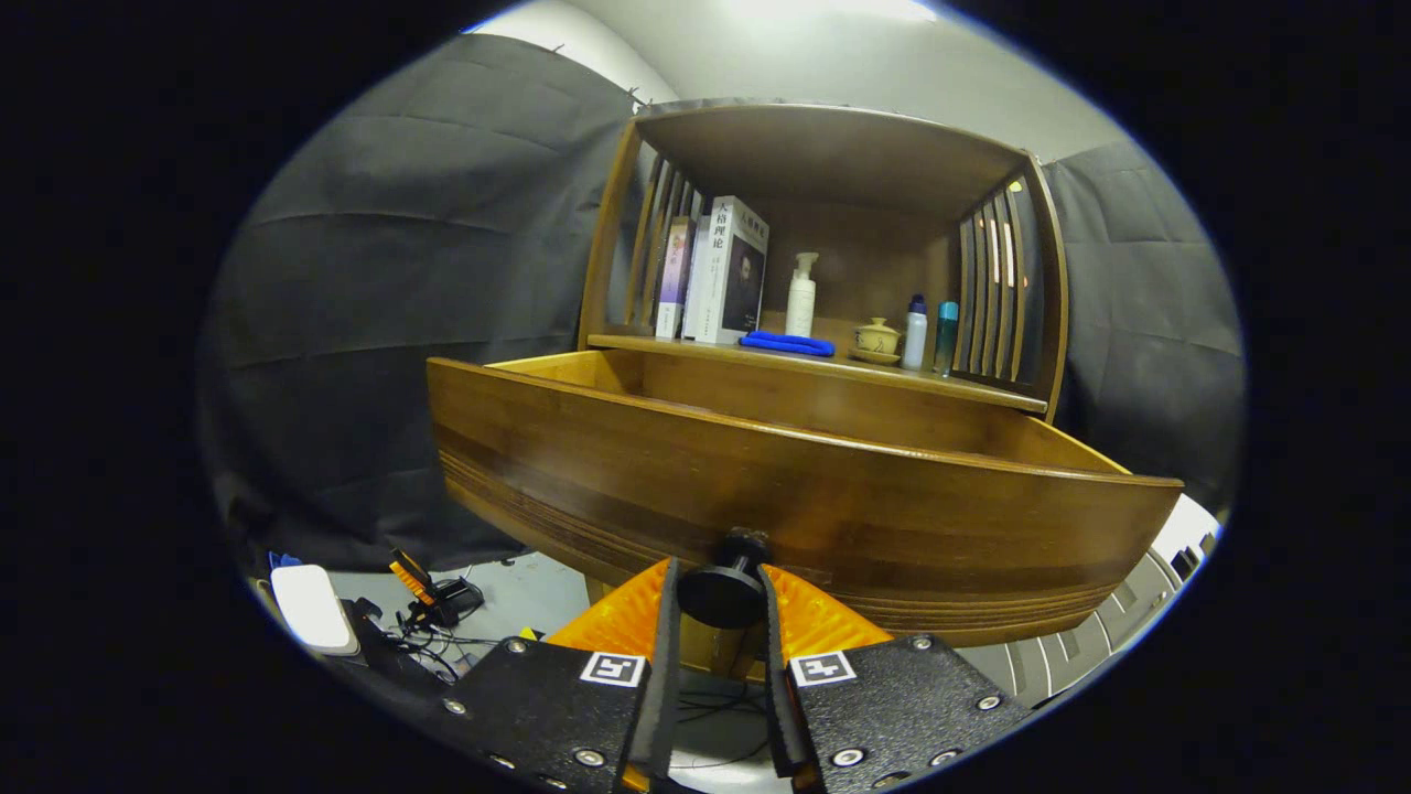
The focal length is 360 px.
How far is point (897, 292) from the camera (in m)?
0.597
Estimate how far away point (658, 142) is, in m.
0.402
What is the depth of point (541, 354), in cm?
95.3
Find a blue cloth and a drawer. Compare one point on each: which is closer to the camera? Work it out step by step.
Blue cloth: at (766, 338), depth: about 55.1 cm
Drawer: at (933, 505), depth: about 12.4 cm
Comparison: 12.4 < 55.1
Closer: drawer
